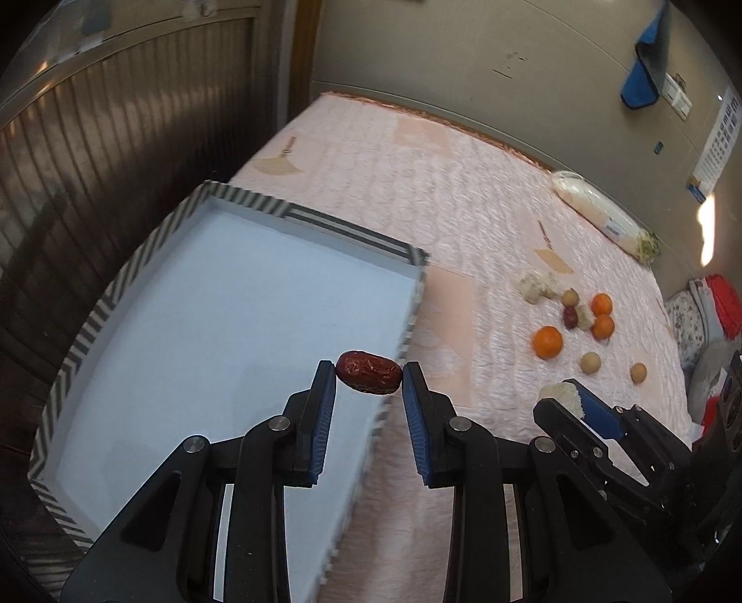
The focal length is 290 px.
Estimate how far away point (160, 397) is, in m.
0.157
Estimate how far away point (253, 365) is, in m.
0.188
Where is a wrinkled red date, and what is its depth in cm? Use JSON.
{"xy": [369, 373], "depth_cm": 11.4}
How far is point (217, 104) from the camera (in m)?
0.355
